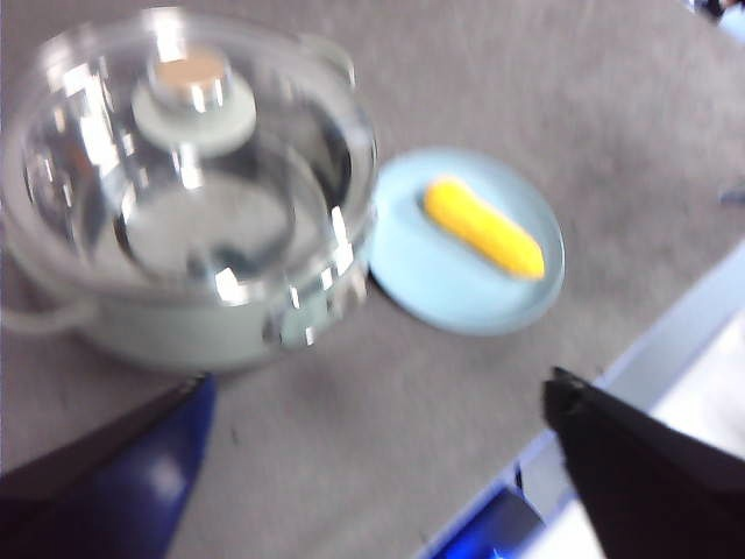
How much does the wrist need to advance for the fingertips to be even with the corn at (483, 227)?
about 353 millimeters
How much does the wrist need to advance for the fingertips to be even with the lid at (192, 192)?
about 329 millimeters
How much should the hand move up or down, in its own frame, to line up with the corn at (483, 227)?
52 millimeters down
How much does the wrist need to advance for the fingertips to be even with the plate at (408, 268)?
about 338 millimeters
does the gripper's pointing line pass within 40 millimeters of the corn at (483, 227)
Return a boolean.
false
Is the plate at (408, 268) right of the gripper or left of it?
right
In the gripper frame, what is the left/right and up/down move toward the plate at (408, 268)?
24 millimeters to the right, 86 millimeters down
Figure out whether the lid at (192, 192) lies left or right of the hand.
left
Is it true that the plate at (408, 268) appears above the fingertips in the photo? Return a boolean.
true
